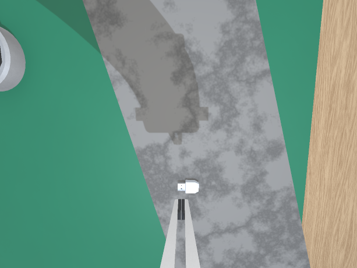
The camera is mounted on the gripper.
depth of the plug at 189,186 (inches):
8.3
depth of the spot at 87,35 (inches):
7.9
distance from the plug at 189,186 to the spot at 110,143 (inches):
5.4
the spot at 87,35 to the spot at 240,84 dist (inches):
8.8
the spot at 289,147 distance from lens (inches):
8.2
